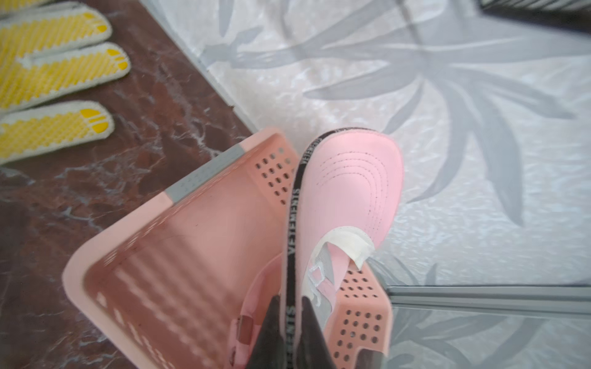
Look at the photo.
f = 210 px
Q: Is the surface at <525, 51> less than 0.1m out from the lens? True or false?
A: False.
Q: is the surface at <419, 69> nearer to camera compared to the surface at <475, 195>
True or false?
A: True.
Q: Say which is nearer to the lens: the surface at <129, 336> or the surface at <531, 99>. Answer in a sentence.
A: That would be the surface at <129, 336>.
